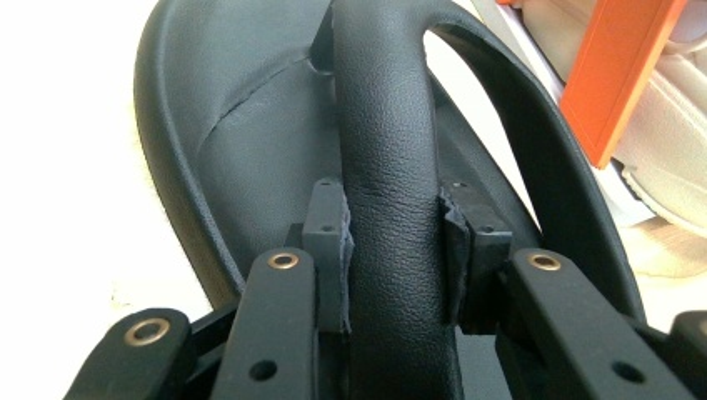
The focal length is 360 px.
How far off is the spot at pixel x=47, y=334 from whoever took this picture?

That's 9.9 centimetres.

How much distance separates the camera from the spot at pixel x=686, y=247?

Roughly 19.3 centimetres.

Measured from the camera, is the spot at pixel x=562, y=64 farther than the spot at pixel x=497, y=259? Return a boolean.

true

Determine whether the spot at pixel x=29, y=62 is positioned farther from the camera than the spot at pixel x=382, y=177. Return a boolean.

true

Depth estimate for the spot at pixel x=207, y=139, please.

Around 12.9 centimetres.

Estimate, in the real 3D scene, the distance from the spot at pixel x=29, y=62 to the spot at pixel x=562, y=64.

My estimate is 23.6 centimetres.

